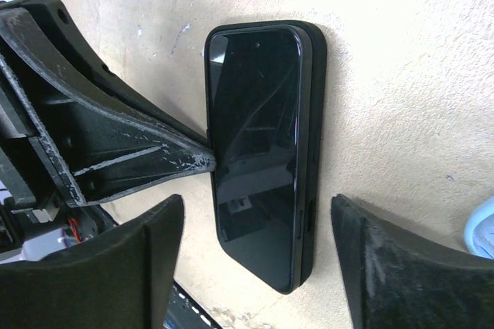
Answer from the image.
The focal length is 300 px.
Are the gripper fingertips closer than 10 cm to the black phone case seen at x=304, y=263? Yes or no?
Yes.
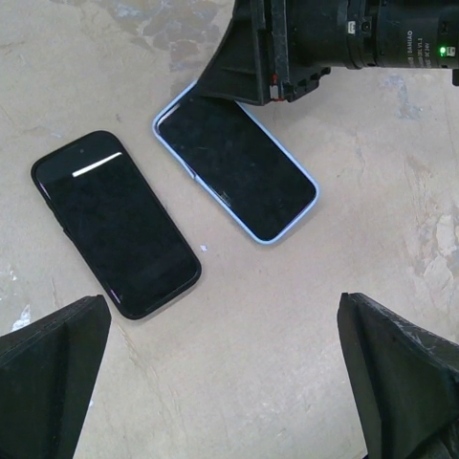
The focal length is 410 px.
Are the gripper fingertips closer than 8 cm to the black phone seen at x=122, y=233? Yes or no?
No.
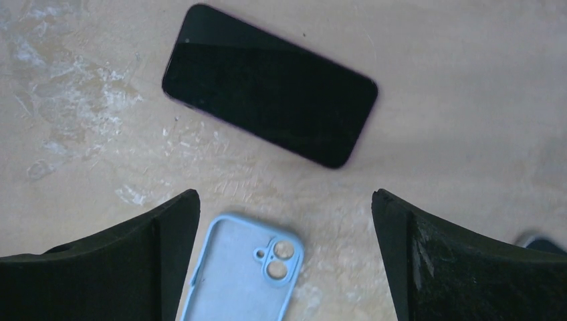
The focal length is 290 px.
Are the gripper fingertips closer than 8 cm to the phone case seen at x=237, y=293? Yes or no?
No.
